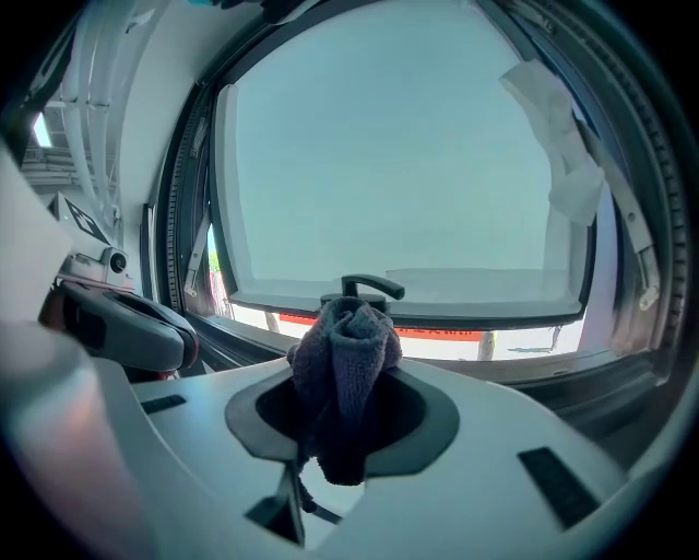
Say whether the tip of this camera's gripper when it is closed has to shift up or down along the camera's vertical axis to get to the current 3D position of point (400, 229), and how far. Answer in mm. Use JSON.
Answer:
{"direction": "up", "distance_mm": 126}

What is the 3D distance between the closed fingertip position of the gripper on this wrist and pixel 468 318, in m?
0.204

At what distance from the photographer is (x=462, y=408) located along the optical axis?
0.043 m

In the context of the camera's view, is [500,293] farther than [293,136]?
No

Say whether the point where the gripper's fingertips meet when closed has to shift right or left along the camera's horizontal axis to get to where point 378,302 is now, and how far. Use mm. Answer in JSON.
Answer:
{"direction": "right", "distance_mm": 54}

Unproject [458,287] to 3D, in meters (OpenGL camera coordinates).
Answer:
(0.174, -0.019, -0.235)

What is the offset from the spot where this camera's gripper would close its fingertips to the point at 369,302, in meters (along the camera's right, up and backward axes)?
(0.040, 0.010, -0.149)

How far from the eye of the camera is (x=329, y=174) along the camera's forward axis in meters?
0.271

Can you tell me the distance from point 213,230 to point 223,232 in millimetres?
29

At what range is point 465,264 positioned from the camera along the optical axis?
0.222m

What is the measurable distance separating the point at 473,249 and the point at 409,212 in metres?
0.114

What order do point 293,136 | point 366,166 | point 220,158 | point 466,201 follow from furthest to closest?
point 220,158 → point 293,136 → point 366,166 → point 466,201

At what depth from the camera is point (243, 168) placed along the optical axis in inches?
13.85

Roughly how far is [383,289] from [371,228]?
0.121 m

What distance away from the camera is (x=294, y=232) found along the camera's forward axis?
331mm

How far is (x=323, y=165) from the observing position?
271 millimetres

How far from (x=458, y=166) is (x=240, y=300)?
21.87 inches

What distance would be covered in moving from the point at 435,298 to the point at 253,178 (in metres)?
0.479

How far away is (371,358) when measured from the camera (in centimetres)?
5.8

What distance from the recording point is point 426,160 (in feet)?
0.675

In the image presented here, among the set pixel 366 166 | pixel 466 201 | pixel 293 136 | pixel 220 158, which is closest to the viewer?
pixel 466 201

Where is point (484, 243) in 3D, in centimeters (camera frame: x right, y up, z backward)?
(20.2, 4.7, -20.3)

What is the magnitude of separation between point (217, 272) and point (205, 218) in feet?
0.548

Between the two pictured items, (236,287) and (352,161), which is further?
(236,287)

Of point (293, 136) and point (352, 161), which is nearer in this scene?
point (352, 161)

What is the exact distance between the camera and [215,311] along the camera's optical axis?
424 millimetres

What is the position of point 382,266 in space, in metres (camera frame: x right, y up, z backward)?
(0.058, 0.015, -0.275)
